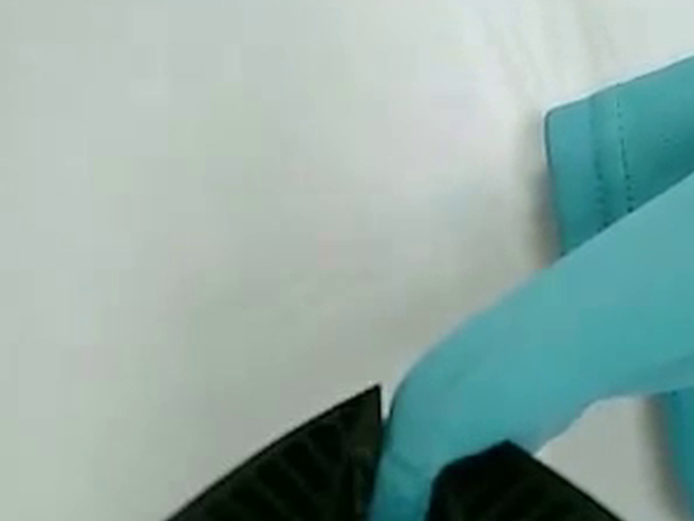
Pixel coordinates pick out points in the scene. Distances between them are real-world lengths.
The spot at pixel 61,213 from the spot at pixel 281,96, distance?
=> 9.2 centimetres
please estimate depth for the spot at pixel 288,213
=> 30.4 centimetres
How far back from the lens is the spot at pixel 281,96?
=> 31.3 centimetres
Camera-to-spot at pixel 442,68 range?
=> 28.3 centimetres
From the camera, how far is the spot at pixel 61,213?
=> 35.8 centimetres
